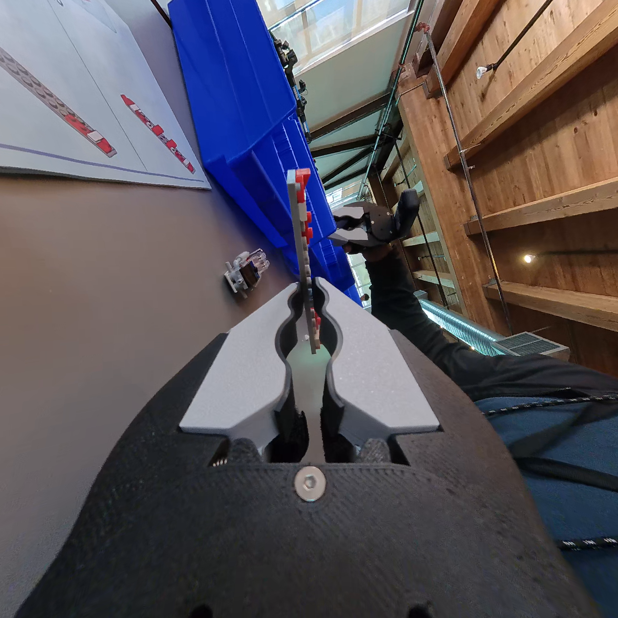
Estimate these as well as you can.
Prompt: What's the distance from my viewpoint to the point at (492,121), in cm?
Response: 315.4 centimetres or so.

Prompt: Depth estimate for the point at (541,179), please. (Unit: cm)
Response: Estimated at 314.3 centimetres.

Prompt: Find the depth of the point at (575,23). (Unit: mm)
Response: 2258 millimetres from the camera.

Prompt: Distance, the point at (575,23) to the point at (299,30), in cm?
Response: About 268.6 centimetres, straight-line.

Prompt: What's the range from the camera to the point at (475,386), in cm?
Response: 42.1 centimetres from the camera.

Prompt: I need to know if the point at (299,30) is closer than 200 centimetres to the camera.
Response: no

